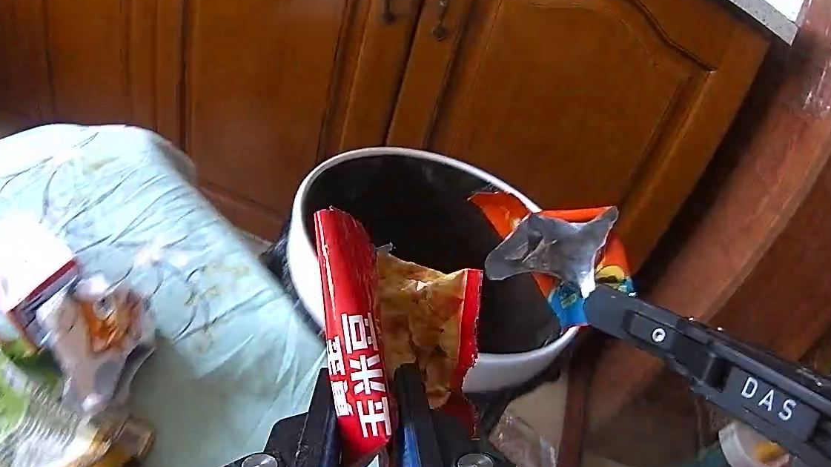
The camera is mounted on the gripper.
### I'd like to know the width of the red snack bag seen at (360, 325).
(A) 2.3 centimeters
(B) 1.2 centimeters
B

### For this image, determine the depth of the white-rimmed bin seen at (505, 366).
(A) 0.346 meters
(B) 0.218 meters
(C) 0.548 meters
B

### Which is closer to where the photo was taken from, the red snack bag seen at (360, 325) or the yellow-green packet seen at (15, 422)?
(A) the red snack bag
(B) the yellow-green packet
A

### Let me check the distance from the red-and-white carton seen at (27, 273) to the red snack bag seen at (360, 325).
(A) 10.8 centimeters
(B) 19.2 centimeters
B

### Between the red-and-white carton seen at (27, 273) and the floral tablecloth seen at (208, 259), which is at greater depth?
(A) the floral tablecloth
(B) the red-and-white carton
A

